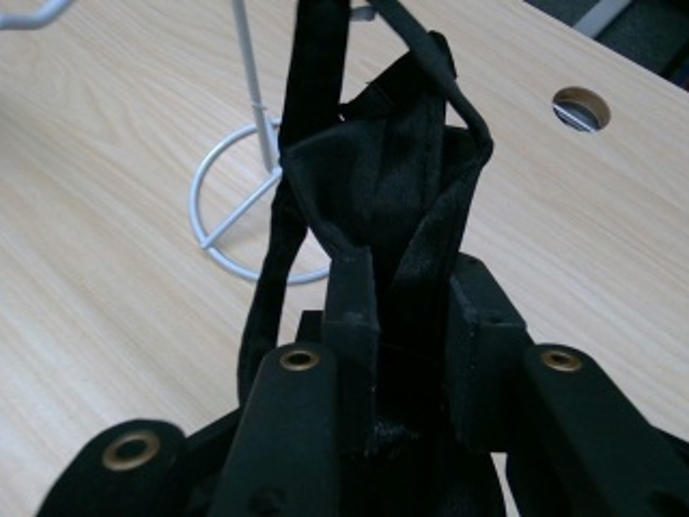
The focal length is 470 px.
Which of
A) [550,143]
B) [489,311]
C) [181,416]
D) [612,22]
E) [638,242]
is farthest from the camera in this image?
[612,22]

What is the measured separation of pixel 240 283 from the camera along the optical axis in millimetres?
312

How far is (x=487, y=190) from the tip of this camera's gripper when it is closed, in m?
0.260

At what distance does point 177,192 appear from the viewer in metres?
0.340

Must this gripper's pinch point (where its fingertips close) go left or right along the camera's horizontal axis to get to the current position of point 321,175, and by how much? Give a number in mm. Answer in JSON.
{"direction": "left", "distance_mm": 18}

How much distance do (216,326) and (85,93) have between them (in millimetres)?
227

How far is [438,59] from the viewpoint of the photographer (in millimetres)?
91

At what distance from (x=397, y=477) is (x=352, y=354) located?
33 millimetres

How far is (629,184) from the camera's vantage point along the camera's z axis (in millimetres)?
352

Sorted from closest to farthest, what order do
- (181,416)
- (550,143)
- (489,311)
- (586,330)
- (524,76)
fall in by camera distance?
(489,311)
(181,416)
(586,330)
(550,143)
(524,76)

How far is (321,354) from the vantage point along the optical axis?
2.89 inches

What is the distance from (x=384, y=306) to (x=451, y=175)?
31mm

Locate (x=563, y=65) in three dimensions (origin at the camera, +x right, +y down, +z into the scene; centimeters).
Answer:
(19.3, -17.0, 40.2)

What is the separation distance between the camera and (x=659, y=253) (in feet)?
1.075

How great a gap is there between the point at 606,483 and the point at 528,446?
2.2cm

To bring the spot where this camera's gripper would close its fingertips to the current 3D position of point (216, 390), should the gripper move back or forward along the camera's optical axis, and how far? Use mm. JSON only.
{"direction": "forward", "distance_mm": 171}

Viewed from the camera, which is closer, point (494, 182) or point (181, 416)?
point (181, 416)

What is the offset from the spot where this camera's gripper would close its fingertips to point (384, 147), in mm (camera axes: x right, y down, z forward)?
(-4, -31, -8)

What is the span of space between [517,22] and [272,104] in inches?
9.53

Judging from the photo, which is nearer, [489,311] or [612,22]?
[489,311]

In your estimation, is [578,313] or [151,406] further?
[578,313]

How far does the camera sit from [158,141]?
14.12 inches

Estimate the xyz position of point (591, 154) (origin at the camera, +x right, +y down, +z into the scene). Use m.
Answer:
(0.196, -0.083, 0.363)

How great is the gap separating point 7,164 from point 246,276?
201 millimetres

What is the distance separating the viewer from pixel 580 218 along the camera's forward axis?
0.339 meters

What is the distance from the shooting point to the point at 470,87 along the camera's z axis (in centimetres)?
38.9

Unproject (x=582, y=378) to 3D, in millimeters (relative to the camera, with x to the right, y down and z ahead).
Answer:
(35, 17, 67)
